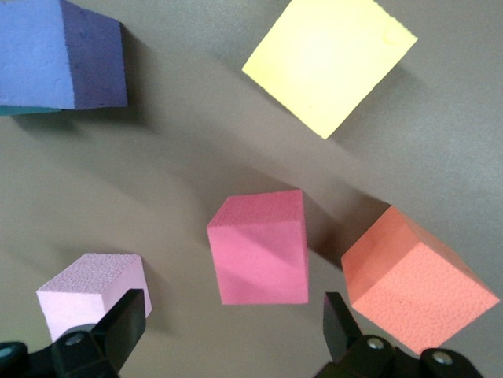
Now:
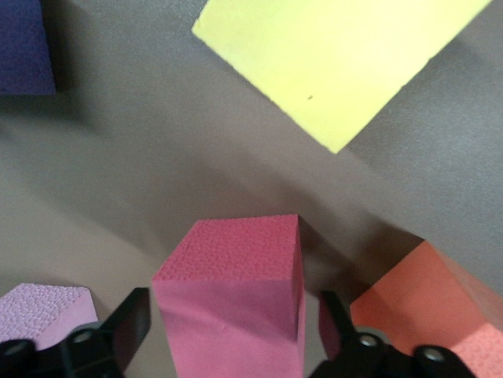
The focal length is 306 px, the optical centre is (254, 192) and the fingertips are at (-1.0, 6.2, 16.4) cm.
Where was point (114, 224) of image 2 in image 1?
[163, 202]
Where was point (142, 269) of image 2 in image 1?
[183, 238]
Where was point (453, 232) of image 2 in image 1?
[410, 199]
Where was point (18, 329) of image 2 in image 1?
[91, 283]
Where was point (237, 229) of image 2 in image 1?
[259, 199]
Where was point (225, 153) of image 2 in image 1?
[250, 148]
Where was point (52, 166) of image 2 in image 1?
[119, 159]
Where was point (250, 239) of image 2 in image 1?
[269, 204]
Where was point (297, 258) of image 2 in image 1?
[302, 216]
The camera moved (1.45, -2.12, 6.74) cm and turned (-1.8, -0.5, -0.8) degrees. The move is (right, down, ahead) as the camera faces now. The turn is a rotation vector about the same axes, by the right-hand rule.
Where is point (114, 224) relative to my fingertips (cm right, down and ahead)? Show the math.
Same point in image 1: (163, 202)
Lens distortion: small
Without the rotation = (163, 202) rotated by (1.8, 0.5, 0.8) degrees = (166, 191)
Parallax in x = 166 - 114 = 52 px
Pixels from centre = 166 - 254 = -88 px
Depth = (focal length * move right - pixels from centre * move ahead) / parallax = (306 * 1.45 - (-88) * 6.74) / 52 = (443.7 - (-593.12)) / 52 = 1036.82 / 52 = 19.9 cm
Right of the camera = (x - centre x) * depth / focal length = (114 - 254) * 19.9 / 306 = -9.1 cm
Down from the camera = (y - centre y) * depth / focal length = (224 - 192) * 19.9 / 306 = 2.1 cm
From the fingertips = (right, down, depth) - fingertips = (-9.1, 2.1, 19.9) - (-1.0, 6.2, 16.4) = (-8.1, -4.1, 3.5) cm
Would the fingertips close on that exact spot? no
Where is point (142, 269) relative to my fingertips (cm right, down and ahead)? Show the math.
Same point in image 1: (183, 238)
Lens distortion: small
Without the rotation = (183, 238) rotated by (1.8, 0.5, 0.8) degrees = (186, 227)
Parallax in x = 186 - 142 = 44 px
Pixels from centre = 186 - 254 = -68 px
Depth = (focal length * move right - pixels from centre * move ahead) / parallax = (306 * 1.45 - (-68) * 6.74) / 44 = (443.7 - (-458.32)) / 44 = 902.02 / 44 = 20.5 cm
Right of the camera = (x - centre x) * depth / focal length = (142 - 254) * 20.5 / 306 = -7.5 cm
Down from the camera = (y - centre y) * depth / focal length = (269 - 192) * 20.5 / 306 = 5.2 cm
From the fingertips = (right, down, depth) - fingertips = (-7.5, 5.2, 20.5) - (-1.0, 6.2, 16.4) = (-6.5, -1.0, 4.1) cm
Would the fingertips close on that exact spot? no
